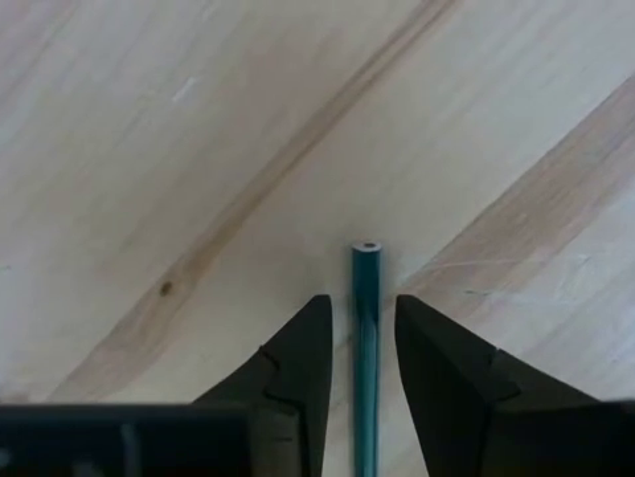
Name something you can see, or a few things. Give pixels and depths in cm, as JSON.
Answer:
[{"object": "dark teal-grey pencil", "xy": [365, 286], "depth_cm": 11.6}]

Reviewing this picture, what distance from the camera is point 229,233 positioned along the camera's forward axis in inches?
4.27

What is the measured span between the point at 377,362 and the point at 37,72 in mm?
110

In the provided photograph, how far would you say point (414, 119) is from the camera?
0.10 metres

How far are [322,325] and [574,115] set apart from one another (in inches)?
3.42

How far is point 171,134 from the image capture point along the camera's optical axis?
98 mm

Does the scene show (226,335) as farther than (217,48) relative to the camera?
Yes

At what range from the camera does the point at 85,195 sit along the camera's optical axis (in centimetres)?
10.0

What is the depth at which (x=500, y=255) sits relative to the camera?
12.3 centimetres

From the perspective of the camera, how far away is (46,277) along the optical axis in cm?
10.5

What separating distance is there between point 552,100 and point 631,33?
0.081 feet

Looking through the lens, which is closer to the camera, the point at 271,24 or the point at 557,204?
the point at 271,24

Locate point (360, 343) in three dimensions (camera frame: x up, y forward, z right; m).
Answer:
(-0.030, 0.121, 0.012)

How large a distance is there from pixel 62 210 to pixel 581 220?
13.9 cm

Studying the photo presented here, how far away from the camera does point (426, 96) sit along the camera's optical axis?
0.339ft

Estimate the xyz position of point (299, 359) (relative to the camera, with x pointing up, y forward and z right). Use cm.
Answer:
(-2.0, 7.0, -0.3)

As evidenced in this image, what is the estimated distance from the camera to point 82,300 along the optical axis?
10.9cm
